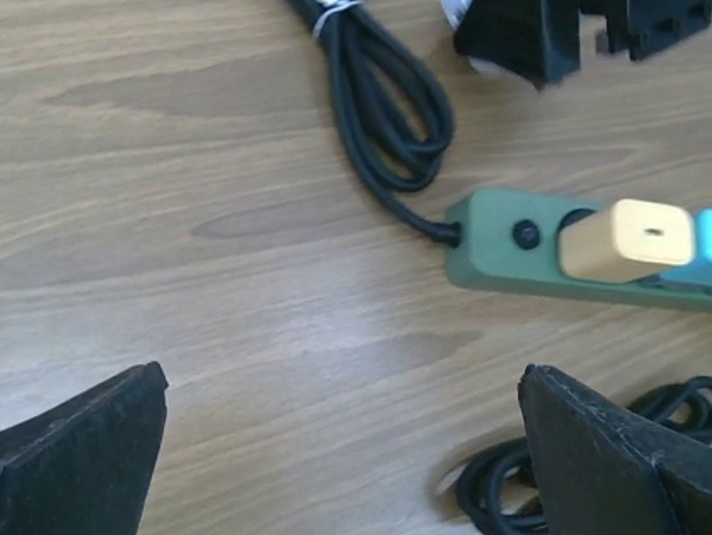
[INFO] pixel [545, 64] depth (cm): 26.0
[INFO] depth of the strip at [495, 249] (cm): 31.5
[INFO] distance from camera to pixel [276, 209] (cm): 31.8
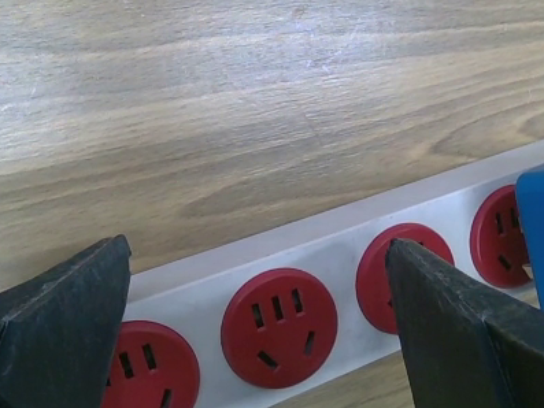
[INFO] the white power strip at [317, 267] depth (cm): 16.4
[INFO] depth of pixel [25, 310] (cm): 9.4
[INFO] distance from camera to pixel [491, 200] (cm): 17.7
